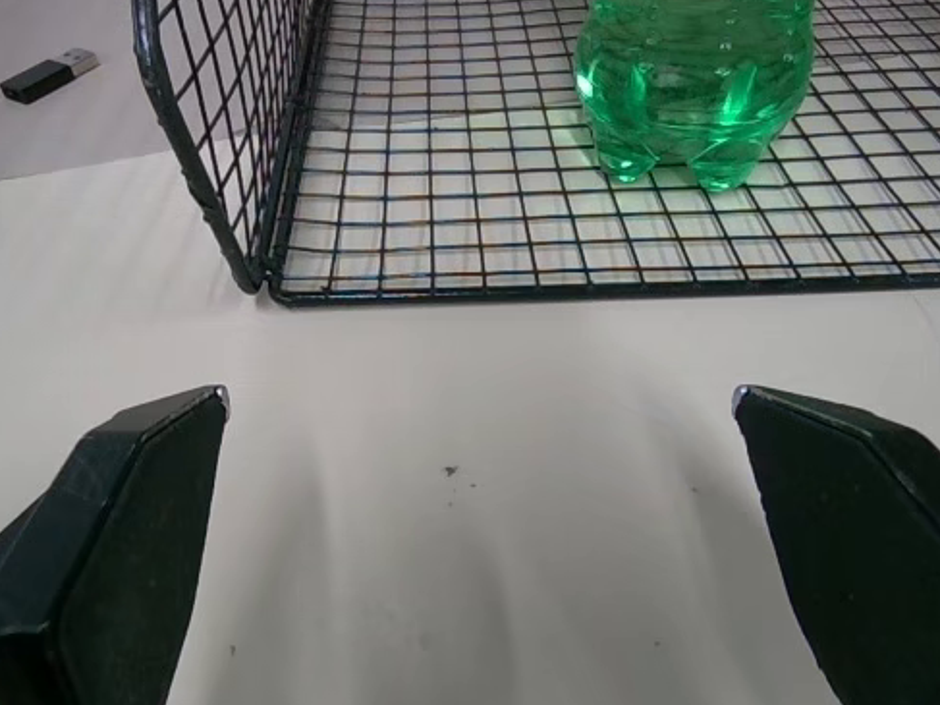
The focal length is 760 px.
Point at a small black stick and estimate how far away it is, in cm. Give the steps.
Pixel: (49, 76)
Edges: (5, 97), (94, 53)
Span in the image = √((94 - 5)² + (97 - 53)²) = 99 px
Actual span ≈ 3.7 cm
Distance = focal length × actual span / span in the image = 760 × 3.7 / 99 = 28.4 cm
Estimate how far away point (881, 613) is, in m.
0.073
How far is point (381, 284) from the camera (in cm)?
19.8
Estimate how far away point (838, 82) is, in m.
0.254
